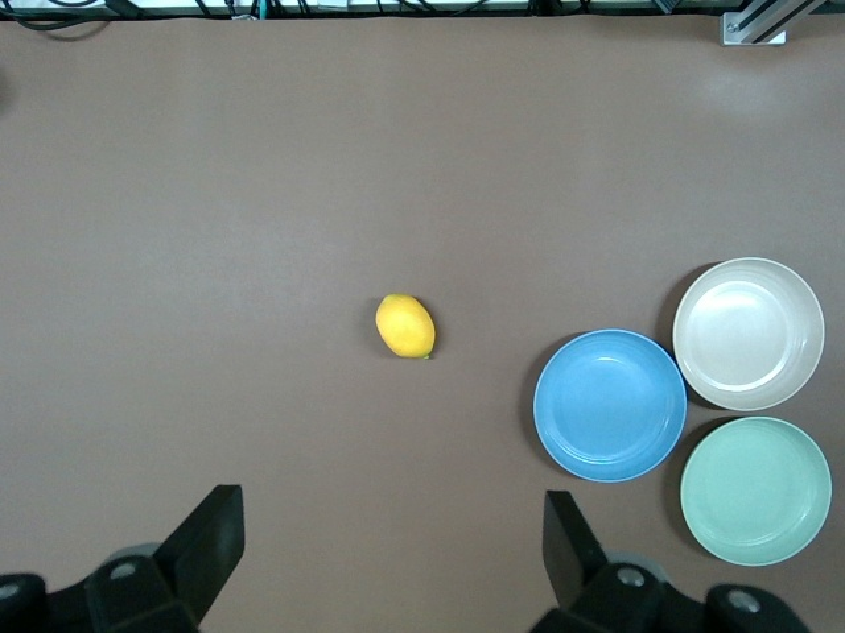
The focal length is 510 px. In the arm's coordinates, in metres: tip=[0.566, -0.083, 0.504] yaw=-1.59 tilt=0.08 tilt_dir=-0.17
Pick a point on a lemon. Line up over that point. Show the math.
Lemon: pixel (403, 322)
Where the gripper would land: (415, 367)
Error right in the picture ≈ -0.012 m
Error up in the picture ≈ 0.060 m
Picture right, in the arm's axes = (cos(yaw), sin(yaw)) = (cos(-1.59), sin(-1.59)) = (-0.019, -1.000)
Picture up, in the arm's axes = (-sin(yaw), cos(yaw)) = (1.000, -0.019)
Move = error right × picture right + error up × picture up = -0.012 × (-0.019, -1.000) + 0.060 × (1.000, -0.019) = (0.060, 0.011) m
Target = tip + move = (0.566, -0.083) + (0.060, 0.011) = (0.626, -0.072) m
Distance to move = √(0.060² + 0.011²) = 0.061 m
Lined up already (within 0.02 m)? 0.061 ≥ 0.02, so no
